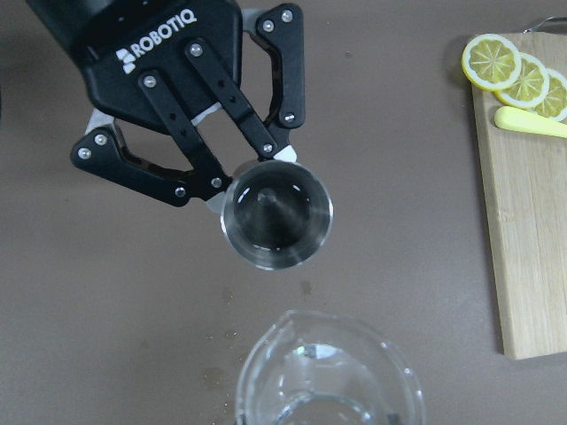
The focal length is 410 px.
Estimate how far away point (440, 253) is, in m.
0.414
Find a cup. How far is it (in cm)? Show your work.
Location: (368, 382)
Opposite edges: (243, 367), (410, 367)
Apparent span = 410 - 243 = 167 px
Physical span ≈ 16.5 cm
Depth = focal length × physical span / apparent span = 410 × 16.5 / 167 = 40.5 cm
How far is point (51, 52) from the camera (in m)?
0.374
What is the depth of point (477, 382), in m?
0.414
